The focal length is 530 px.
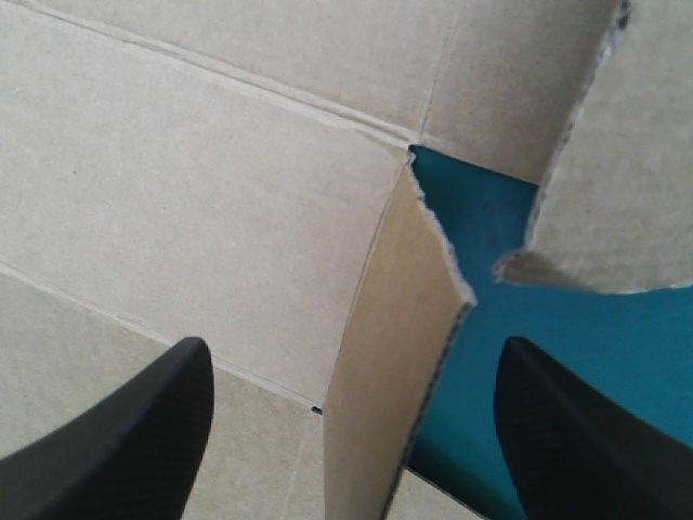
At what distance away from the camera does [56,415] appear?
0.859ft

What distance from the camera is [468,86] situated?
0.142 m

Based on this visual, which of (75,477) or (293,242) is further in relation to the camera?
(293,242)

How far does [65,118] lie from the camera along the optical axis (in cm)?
18.9

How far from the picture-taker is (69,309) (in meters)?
0.227

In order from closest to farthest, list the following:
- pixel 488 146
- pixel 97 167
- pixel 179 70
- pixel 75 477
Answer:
pixel 75 477 < pixel 488 146 < pixel 179 70 < pixel 97 167

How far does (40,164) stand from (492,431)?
0.189 m

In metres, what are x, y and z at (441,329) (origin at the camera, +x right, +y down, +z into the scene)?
(0.015, 0.015, 0.083)

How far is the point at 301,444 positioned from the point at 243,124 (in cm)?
12.9

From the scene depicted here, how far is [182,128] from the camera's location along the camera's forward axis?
17.5 centimetres

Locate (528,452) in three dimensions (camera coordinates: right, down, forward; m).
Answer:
(0.035, 0.041, 0.103)

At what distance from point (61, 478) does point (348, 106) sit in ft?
0.380

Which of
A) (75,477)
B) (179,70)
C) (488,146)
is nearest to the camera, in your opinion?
(75,477)

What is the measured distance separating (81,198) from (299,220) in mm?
87

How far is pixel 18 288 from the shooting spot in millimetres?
232

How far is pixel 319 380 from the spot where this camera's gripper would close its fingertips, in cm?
7.9

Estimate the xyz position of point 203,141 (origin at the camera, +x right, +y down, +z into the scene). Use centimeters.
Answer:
(-4.6, -3.0, 17.4)

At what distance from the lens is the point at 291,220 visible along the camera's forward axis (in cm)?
17.5

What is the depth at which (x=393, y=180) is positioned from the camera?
0.521ft

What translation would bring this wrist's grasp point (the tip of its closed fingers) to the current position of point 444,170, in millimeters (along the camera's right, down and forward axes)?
(27, -51, 31)

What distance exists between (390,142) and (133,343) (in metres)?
0.141

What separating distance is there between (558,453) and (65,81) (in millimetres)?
183

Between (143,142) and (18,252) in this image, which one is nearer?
(143,142)

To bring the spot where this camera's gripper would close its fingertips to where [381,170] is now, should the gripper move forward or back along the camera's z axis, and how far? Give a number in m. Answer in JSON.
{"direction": "forward", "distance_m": 0.037}

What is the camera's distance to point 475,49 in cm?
13.8

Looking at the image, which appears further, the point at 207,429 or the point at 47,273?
the point at 47,273

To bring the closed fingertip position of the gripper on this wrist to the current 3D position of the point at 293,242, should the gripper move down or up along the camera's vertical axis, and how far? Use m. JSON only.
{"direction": "up", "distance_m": 0.030}
